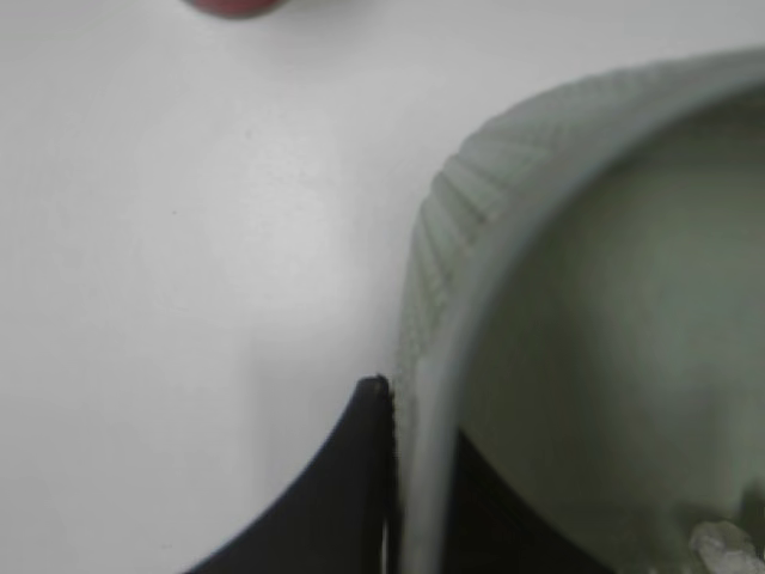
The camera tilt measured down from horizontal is 86 deg.
